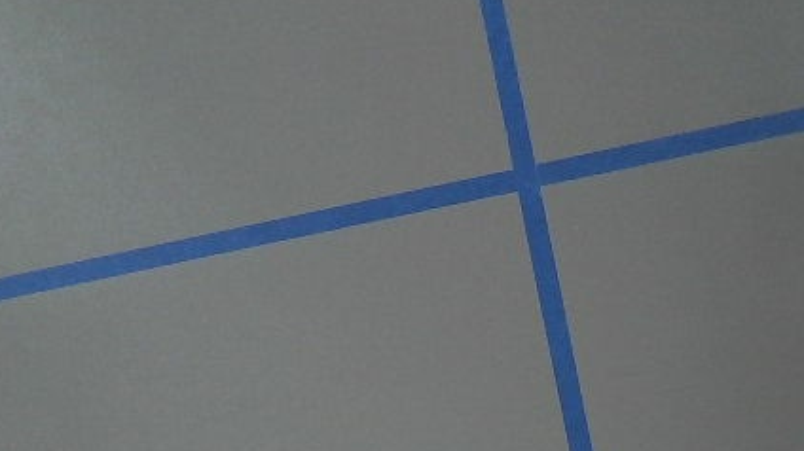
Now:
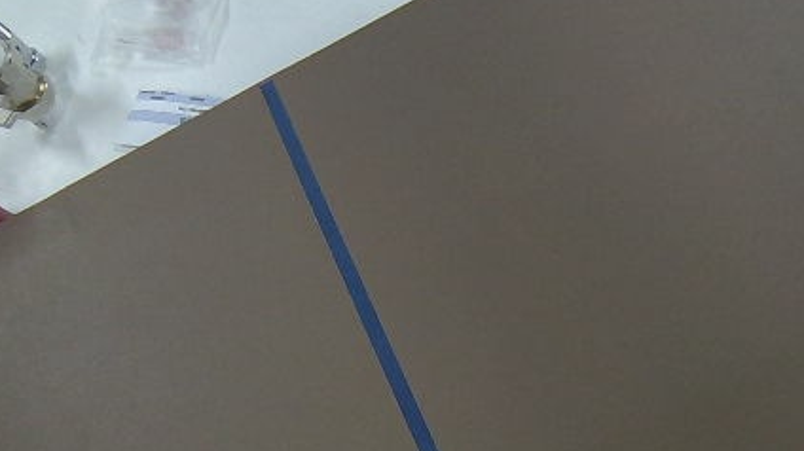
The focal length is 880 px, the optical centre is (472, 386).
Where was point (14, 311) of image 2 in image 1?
out of view
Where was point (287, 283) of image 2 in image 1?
out of view
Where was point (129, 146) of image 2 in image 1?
out of view
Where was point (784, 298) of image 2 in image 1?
out of view
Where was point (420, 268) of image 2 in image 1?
out of view
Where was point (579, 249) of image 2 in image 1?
out of view
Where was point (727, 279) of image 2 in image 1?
out of view
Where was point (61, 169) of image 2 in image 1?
out of view
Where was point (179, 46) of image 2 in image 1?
out of view
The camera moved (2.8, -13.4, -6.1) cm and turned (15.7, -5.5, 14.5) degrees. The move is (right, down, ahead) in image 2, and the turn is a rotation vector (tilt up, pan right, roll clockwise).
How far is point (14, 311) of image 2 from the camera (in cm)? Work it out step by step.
Match in image 1: out of view, so can't triangulate
Depth by eye ≈ 58.1 cm
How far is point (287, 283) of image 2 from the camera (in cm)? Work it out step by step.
Match in image 1: out of view, so can't triangulate
Depth by eye ≈ 54.7 cm
